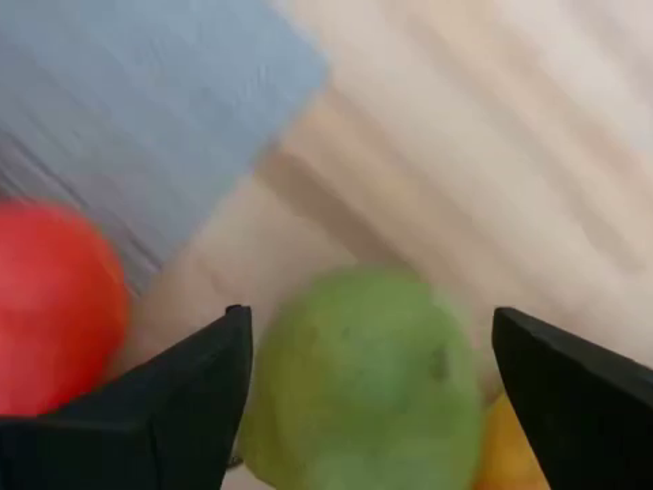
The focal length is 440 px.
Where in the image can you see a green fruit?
[362,374]

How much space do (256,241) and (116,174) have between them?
59mm

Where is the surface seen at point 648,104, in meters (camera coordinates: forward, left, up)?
(0.170, -0.128, 0.056)

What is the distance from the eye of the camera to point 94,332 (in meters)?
0.138

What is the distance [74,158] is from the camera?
0.170 m

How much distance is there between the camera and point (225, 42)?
0.166 metres

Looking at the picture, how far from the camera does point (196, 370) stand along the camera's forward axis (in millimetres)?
72

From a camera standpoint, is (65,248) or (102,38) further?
(102,38)

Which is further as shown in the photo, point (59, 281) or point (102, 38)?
point (102, 38)

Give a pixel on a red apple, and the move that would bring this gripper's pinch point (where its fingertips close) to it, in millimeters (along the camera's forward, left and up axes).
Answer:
[8,313], offset (9, 97, 1)

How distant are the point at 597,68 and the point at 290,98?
121 millimetres

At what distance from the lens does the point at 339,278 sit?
16.6 cm

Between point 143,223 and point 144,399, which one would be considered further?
point 143,223

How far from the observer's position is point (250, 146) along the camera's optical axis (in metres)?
0.171

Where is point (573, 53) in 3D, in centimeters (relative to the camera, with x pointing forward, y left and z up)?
(16.8, -9.6, 7.4)

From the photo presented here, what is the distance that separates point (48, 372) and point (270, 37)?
133 mm

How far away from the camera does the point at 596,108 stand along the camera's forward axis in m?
0.170

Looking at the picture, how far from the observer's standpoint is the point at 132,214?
0.173m

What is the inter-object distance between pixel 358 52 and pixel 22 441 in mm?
162
